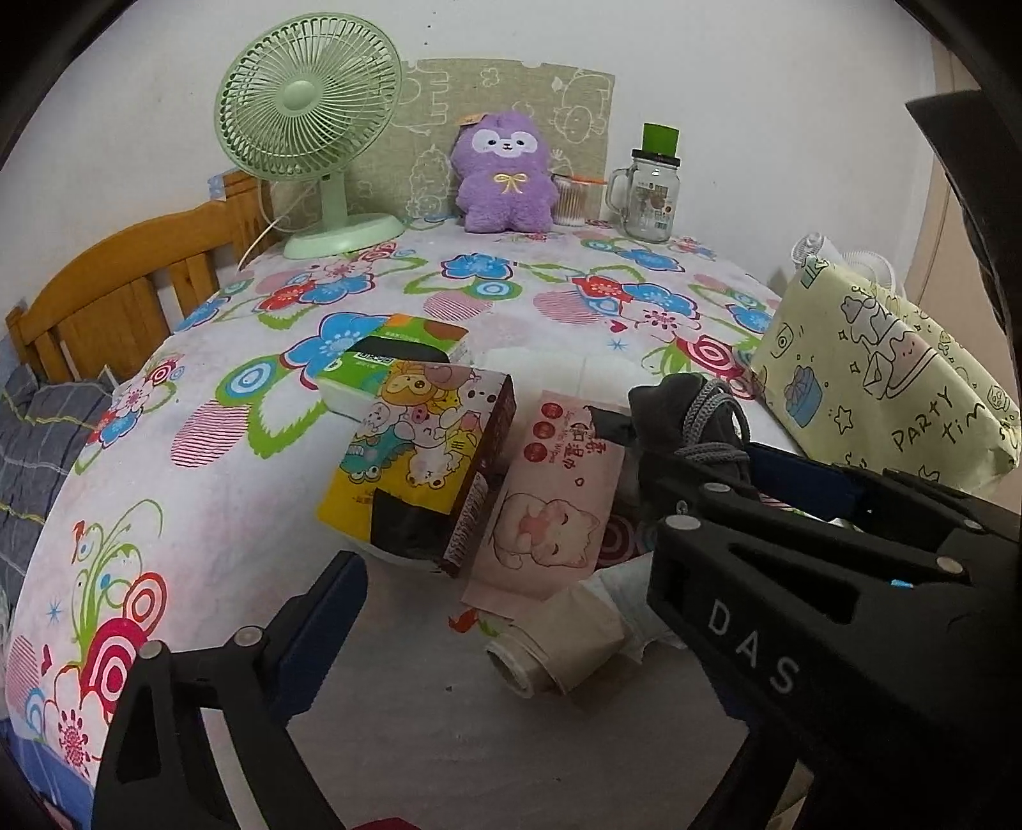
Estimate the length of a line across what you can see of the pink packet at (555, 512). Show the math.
Real span ≈ 3.9 cm
Opposite edges: (499, 494), (604, 528)
Span in pixels = √((604 − 499)² + (528 − 494)²) = 110 px
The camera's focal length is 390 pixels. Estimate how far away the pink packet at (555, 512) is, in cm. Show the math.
Depth = focal length × real span / span in pixels = 390 × 3.9 / 110 = 13.8 cm
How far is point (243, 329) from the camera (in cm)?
26.1
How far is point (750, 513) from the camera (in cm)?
7.1
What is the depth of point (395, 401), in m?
0.14
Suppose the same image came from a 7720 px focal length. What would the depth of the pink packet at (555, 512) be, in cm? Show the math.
Depth = focal length × real span / span in pixels = 7720 × 3.9 / 110 = 273.7 cm
